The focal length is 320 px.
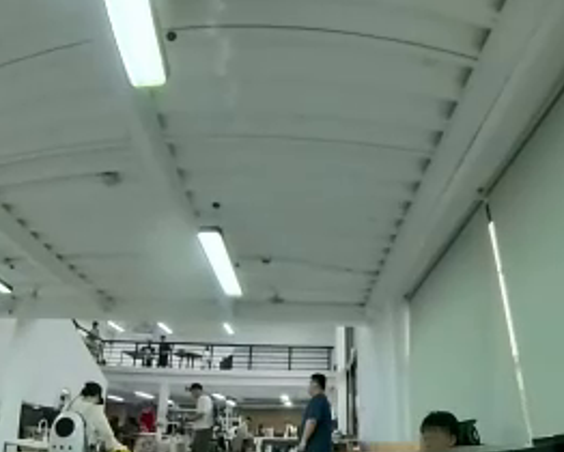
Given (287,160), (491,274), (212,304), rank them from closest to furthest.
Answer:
(491,274), (287,160), (212,304)

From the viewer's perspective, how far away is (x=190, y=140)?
251.7 centimetres

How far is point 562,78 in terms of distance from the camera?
145.7 cm

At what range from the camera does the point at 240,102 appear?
87.88 inches

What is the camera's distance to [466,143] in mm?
2009

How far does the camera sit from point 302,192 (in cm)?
287.0

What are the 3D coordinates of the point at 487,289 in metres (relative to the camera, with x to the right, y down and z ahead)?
(1.461, 0.387, 2.008)

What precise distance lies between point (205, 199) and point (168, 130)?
73.1cm

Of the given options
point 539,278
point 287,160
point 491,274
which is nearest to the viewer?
point 539,278

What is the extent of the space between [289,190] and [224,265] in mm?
966

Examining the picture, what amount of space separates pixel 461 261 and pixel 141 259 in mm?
3328

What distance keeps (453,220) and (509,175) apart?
645 millimetres

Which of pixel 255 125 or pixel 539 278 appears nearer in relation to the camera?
pixel 539 278

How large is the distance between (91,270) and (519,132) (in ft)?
14.683

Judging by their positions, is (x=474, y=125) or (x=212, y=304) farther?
(x=212, y=304)

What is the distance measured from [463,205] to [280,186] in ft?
4.868

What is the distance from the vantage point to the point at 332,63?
1.953m

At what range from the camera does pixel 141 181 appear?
111.45 inches

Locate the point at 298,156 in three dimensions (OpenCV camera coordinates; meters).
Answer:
(0.111, -0.524, 2.556)

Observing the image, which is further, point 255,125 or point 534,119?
point 255,125

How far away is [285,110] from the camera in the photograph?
2255 millimetres

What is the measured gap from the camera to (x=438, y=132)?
2.201 meters

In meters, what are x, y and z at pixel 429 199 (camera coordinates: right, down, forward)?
(1.160, -0.267, 2.517)
